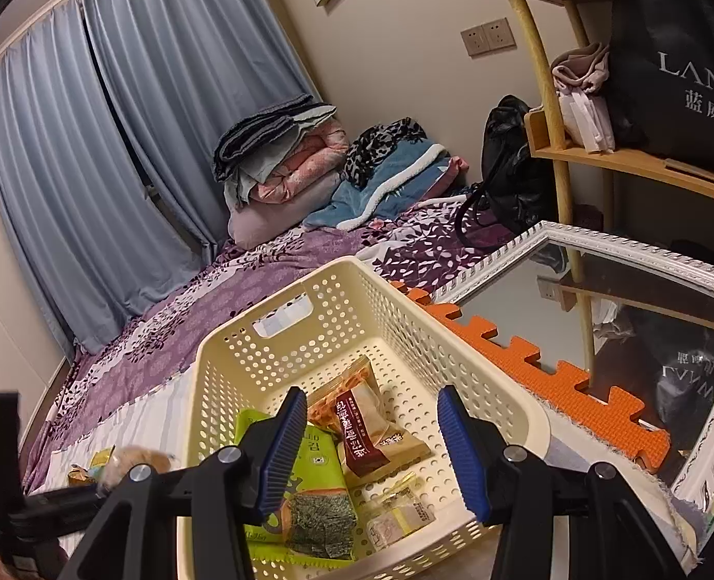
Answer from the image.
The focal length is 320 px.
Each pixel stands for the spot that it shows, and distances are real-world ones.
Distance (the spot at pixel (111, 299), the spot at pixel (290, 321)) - 149.8 centimetres
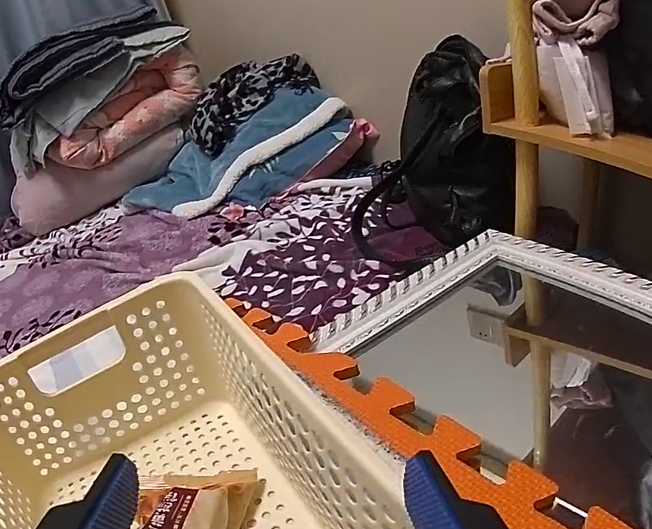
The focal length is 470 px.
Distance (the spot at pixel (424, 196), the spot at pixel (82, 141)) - 90.0 centimetres
